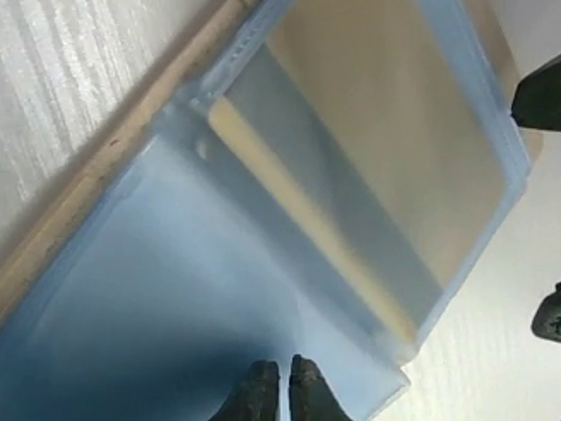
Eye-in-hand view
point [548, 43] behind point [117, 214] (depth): 8 cm
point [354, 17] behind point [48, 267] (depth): 3 cm
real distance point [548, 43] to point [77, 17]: 14 cm
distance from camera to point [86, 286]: 12 cm
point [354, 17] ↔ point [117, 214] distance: 7 cm
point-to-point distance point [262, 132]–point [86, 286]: 5 cm
